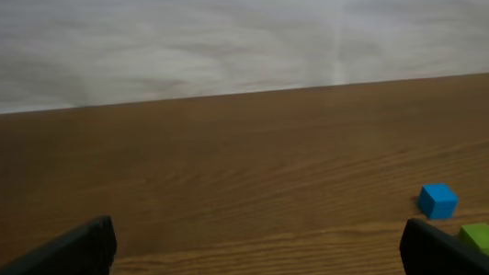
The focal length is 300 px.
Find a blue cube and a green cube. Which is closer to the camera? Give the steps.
Blue cube: at (437, 199), depth ≈ 31.4 cm
Green cube: at (478, 235), depth ≈ 27.1 cm
Compare the depths: 27.1 < 31.4
Answer: green cube
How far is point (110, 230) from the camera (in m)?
0.10
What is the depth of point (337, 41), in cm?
61.7
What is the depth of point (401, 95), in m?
0.60
